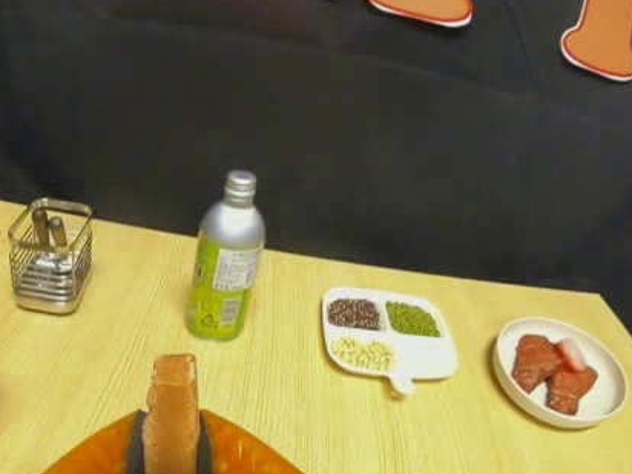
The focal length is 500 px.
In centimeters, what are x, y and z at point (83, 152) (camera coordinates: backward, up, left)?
(-74.4, 15.9, 37.3)

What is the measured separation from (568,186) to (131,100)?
705 mm

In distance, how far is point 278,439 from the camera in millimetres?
401

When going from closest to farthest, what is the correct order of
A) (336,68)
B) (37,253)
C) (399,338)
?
(37,253) < (399,338) < (336,68)

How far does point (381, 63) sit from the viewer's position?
0.647m

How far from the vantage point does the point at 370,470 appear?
389 millimetres

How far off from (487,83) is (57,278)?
0.622 metres

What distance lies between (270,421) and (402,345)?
18.8cm

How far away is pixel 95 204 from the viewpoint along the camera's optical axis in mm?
792

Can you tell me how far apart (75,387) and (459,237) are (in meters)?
0.603

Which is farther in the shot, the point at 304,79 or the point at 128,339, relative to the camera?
the point at 304,79

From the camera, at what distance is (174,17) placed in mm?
619

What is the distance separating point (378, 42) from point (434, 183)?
0.245 metres

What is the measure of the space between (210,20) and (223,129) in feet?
0.595

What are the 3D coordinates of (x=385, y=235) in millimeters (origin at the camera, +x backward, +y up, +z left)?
(-777, 2, -110)

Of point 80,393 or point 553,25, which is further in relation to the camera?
point 553,25

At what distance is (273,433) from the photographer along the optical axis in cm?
40.5

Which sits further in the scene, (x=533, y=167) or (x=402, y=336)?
(x=533, y=167)

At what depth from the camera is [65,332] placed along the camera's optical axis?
0.443m

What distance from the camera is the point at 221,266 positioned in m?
0.453

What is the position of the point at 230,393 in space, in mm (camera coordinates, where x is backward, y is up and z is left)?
(-437, -165, 71)

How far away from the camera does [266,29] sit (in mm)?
624

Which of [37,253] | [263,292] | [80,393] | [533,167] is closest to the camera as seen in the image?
[80,393]
